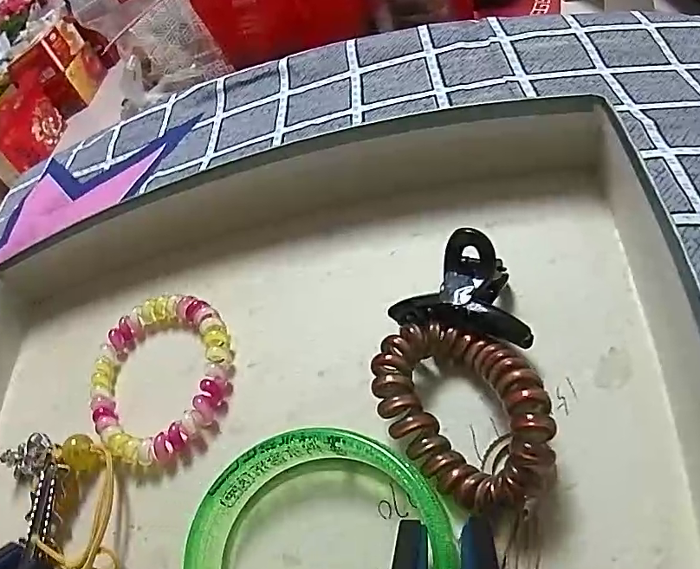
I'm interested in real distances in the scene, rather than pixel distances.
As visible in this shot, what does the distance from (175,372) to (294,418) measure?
5.7 centimetres

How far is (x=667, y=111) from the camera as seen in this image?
20.7 cm

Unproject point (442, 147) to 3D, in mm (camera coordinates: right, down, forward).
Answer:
(31, -50, 186)

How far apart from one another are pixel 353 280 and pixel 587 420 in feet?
0.30

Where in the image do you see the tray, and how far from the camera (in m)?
(298, 221), 0.210 m

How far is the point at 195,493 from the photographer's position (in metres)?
0.15

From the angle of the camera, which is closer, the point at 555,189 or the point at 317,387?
the point at 317,387

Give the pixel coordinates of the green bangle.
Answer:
(277, 466)

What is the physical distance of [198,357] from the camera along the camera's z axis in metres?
0.19

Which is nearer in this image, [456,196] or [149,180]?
[456,196]

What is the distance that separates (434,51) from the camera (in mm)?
284

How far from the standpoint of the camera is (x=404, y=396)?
0.460 ft

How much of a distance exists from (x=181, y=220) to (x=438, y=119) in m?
0.11

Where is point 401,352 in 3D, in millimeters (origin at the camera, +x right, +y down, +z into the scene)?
(14, 19, 147)

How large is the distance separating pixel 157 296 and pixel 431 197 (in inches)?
4.73

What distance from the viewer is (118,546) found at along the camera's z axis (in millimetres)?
153

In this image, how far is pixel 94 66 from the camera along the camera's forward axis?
230.6 centimetres

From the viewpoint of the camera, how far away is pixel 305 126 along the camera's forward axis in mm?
277

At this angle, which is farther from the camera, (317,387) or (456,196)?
(456,196)
